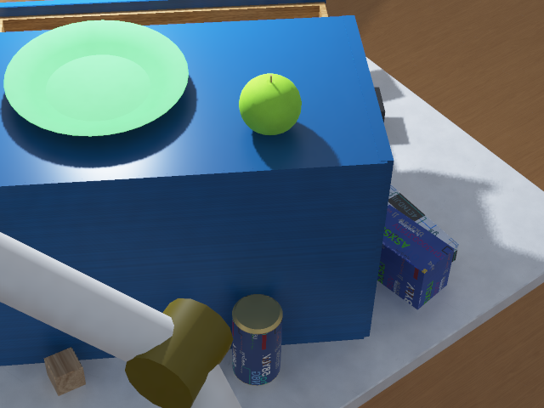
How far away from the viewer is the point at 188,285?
142.3 cm

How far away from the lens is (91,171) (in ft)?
4.21

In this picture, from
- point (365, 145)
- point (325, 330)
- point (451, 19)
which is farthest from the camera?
point (451, 19)

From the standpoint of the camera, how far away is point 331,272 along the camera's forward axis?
56.54 inches

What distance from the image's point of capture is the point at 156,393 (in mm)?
960

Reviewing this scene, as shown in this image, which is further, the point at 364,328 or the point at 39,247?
the point at 364,328

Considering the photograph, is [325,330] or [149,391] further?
[325,330]

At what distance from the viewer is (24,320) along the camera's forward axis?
1.44 metres

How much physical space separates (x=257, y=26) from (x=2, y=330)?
1.736ft

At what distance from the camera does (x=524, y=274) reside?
5.378ft

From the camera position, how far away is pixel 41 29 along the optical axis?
5.123 feet

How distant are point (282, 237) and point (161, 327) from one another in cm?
45.2

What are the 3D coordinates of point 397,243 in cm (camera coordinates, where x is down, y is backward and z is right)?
(5.6, -156.6, 17.9)

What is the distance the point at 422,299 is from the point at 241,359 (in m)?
0.29

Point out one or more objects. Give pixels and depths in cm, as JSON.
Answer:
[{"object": "box", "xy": [412, 259], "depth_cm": 154.5}, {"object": "can", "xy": [257, 339], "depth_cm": 141.0}]

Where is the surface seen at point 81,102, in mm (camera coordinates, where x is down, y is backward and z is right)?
(-126, -1362, -237)

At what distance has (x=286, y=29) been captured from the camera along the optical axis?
4.869ft

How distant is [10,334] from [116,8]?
1.573ft
